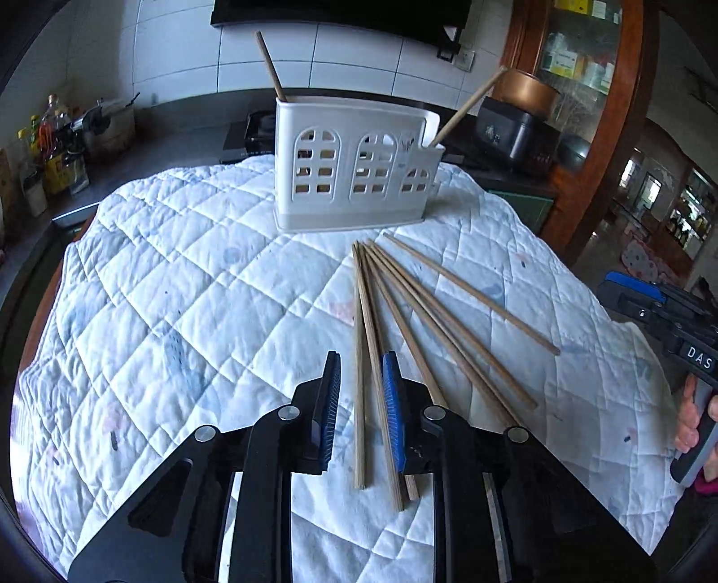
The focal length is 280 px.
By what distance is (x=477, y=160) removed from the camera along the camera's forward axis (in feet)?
2.588

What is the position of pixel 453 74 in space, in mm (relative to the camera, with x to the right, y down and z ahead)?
(386, -919, 867)

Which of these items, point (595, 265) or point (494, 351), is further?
point (595, 265)

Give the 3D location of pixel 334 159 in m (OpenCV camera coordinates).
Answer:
(-0.027, -0.128, 0.249)

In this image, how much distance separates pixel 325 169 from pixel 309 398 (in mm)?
233

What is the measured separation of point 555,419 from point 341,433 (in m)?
0.185

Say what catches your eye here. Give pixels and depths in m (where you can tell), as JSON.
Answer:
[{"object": "wooden glass cabinet", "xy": [578, 67]}, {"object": "quilted cloth", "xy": [180, 277], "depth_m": 0.223}, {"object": "white slotted utensil holder", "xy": [354, 170], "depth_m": 0.265}]

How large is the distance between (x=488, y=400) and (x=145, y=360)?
0.268 meters

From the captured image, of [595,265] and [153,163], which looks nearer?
[153,163]

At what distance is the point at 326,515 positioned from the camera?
0.118 meters

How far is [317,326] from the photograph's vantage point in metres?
0.214

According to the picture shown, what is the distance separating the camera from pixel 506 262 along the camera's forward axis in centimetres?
33.0

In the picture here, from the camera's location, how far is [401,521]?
120 mm

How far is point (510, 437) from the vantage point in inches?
2.46

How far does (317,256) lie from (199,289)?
0.395ft

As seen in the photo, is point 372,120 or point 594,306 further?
point 594,306

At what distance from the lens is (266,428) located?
0.221ft

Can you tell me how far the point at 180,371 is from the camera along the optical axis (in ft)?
0.533
